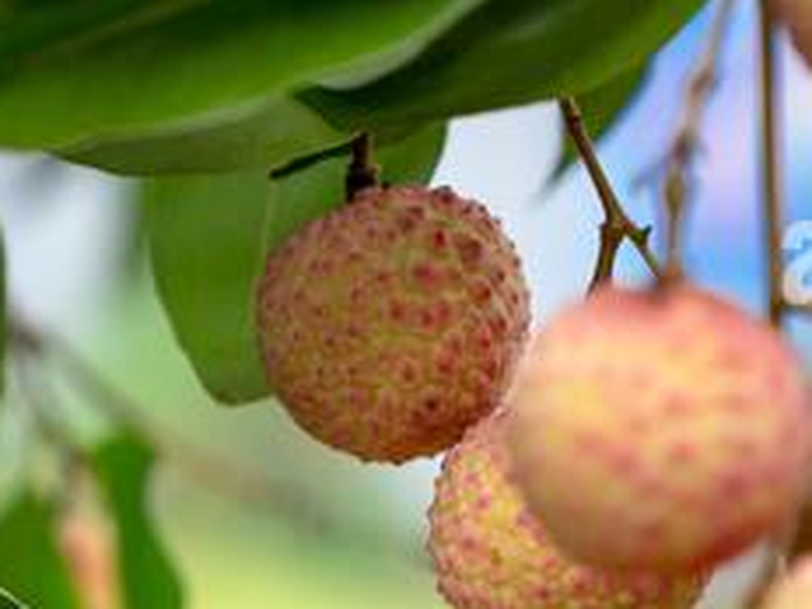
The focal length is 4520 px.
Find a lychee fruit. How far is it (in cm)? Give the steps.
Pixel: (393, 323)
Edges: (306, 428), (484, 211)
Size in pixels = √((484 - 306)² + (428 - 211)²) = 281 px
Physical size ≈ 3.5 cm
Depth = focal length × physical size / size in pixels = 4520 × 3.5 / 281 = 56.3 cm
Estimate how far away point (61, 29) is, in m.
0.467
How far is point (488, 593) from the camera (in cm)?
52.9
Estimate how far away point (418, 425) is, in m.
0.564
